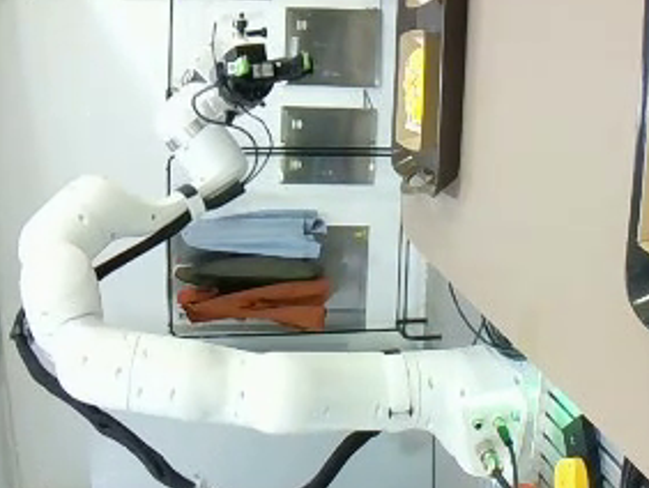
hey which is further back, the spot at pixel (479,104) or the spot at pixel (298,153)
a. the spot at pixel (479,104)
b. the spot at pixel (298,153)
b
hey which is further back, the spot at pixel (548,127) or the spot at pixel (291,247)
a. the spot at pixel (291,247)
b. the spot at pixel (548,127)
a
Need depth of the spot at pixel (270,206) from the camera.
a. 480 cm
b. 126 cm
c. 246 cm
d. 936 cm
a
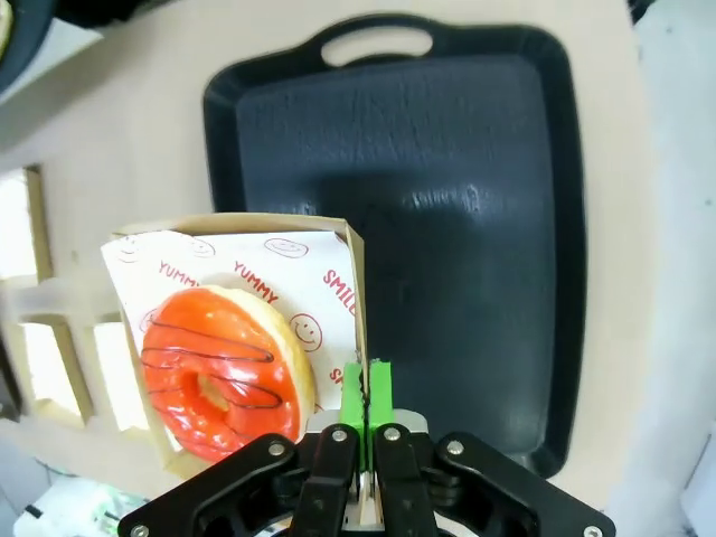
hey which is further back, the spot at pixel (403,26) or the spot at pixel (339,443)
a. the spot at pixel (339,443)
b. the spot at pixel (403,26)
b
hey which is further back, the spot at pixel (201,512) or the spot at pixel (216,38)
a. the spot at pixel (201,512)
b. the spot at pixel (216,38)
b
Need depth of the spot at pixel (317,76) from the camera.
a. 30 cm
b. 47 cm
a
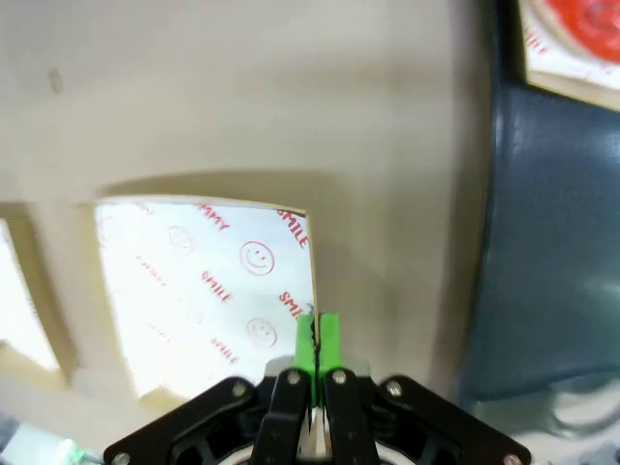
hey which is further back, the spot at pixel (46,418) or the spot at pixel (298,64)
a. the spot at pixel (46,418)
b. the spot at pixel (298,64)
a
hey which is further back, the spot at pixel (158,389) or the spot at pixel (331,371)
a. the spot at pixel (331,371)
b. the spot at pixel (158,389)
b
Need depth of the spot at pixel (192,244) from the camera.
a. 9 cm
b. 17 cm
b
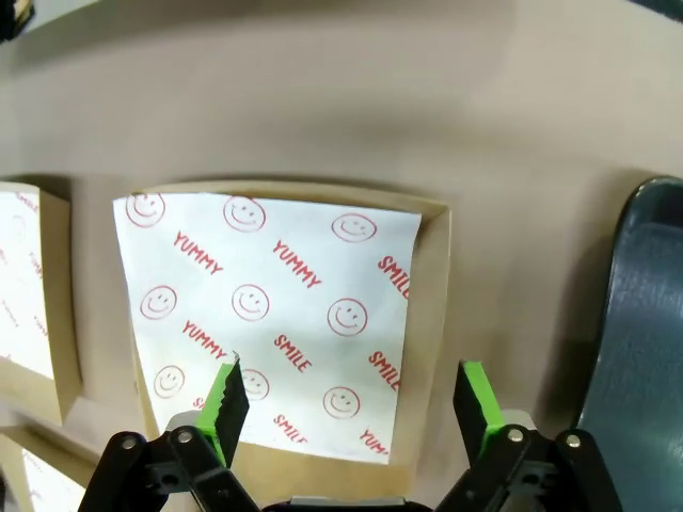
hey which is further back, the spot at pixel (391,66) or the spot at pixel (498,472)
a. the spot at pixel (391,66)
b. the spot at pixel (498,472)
a
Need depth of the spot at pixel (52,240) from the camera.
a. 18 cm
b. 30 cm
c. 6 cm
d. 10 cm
a
